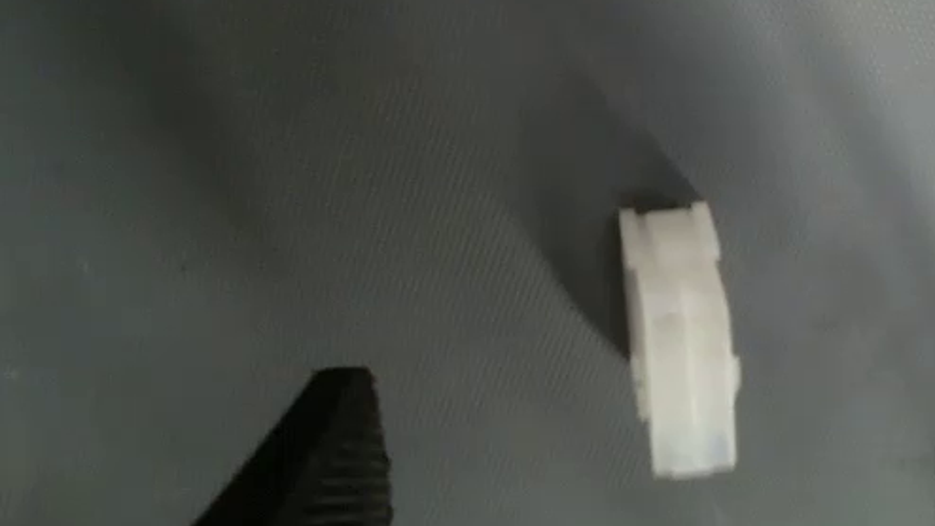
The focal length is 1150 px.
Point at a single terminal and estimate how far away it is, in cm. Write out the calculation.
Position in the image: (680, 335)
Opposite edges: (668, 208), (696, 475)
Apparent size = sqrt((696 - 668)^2 + (475 - 208)^2) = 268 px
Actual size ≈ 3.2 cm
Depth = focal length * actual size / apparent size = 1150 * 3.2 / 268 = 13.7 cm
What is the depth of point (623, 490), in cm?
16.5
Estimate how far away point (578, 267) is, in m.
0.152
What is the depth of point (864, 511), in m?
0.167
